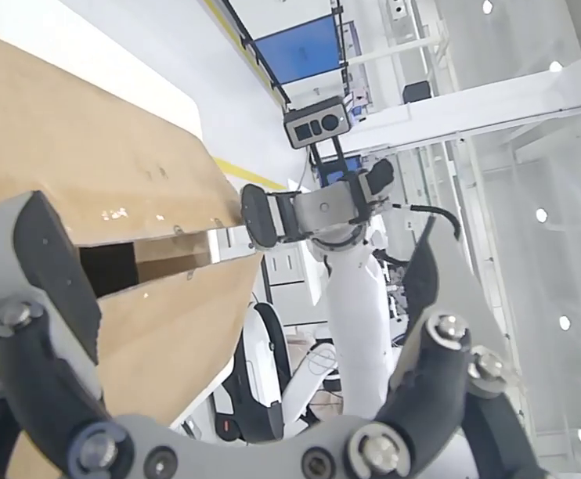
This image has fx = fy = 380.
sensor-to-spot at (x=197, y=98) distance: 8.2 feet
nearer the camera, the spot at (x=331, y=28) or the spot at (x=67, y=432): the spot at (x=67, y=432)
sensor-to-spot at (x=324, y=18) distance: 12.0 feet
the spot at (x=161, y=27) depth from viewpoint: 6.8 feet
